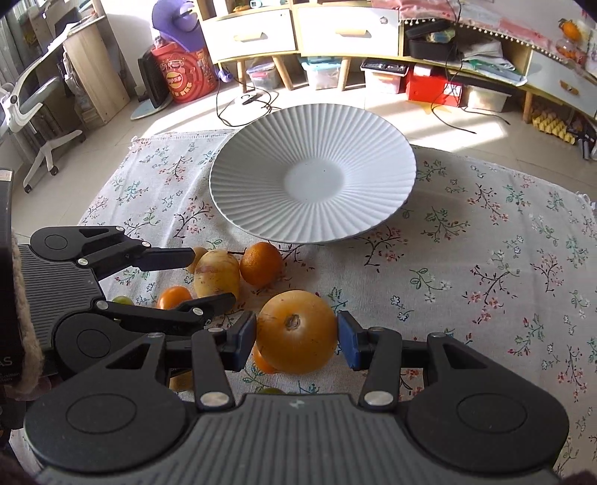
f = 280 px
<question>From the camera's point of view, which is nearer: the floral cloth at [485, 261] or the large round orange-yellow fruit at [296, 331]? Answer in JSON.</question>
<answer>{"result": "large round orange-yellow fruit"}</answer>
<question>Tell me how far into the scene the tangerine at [261, 263] sits, measured from the camera. I need it in cm. Answer in JSON.</question>
<answer>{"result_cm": 22.0}</answer>
<question>From the camera's viewpoint, is the white ribbed plate at [261, 209] closer in than the spot at pixel [413, 148]? Answer in JSON.</question>
<answer>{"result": true}</answer>
<question>Estimate how far from the lens the spot at pixel [303, 69] is. I need it in cm. Answer in JSON.</question>
<answer>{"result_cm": 104.5}</answer>
<question>The spot at pixel [343, 318] or the spot at pixel [347, 78]: which one is farther away from the camera? Answer in JSON.</question>
<answer>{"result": "spot at pixel [347, 78]"}</answer>
<question>Is it the case that the spot at pixel [490, 205] lies farther from the camera than the spot at pixel [113, 122]? Answer in JSON.</question>
<answer>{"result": false}</answer>
<question>Say the depth of the spot at pixel [376, 110]. I need it in cm. Answer in JSON.</question>
<answer>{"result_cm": 91.2}</answer>
